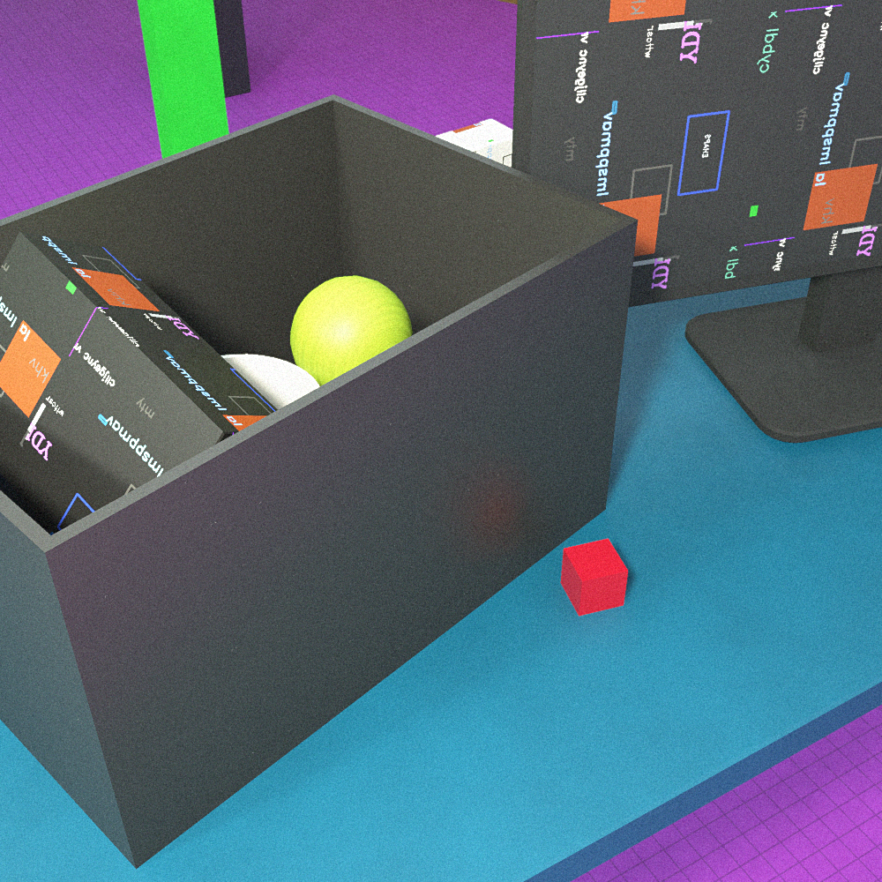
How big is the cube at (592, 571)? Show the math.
True size ≈ 4.2 cm
Endpoints: (586, 544), (602, 610)
Size in the image = √((602 − 586)² + (610 − 544)²) = 68 px
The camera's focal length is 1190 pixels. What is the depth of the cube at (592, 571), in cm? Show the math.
Depth = focal length × true size ÷ size in the image = 1190 × 4.2 ÷ 68 = 73.5 cm
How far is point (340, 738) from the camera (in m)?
0.66
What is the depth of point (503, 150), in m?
0.90
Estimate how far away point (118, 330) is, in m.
0.55
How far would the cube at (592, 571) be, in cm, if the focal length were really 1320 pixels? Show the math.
Depth = focal length × true size ÷ size in the image = 1320 × 4.2 ÷ 68 = 81.5 cm
